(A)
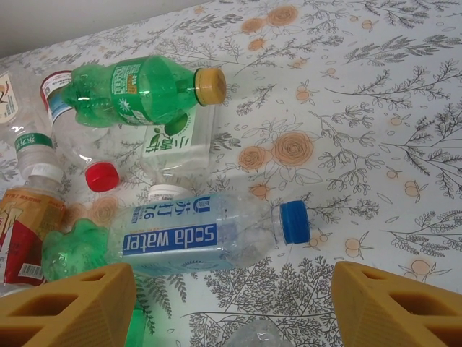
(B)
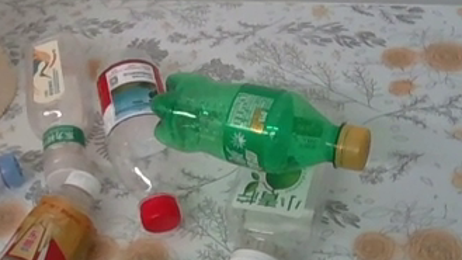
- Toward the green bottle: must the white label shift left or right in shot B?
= right
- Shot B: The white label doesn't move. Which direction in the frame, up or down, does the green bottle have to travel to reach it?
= up
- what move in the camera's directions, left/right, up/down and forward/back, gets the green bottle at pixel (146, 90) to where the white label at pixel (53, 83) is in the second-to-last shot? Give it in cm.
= 13.7 left / 3.6 up / 9.2 forward
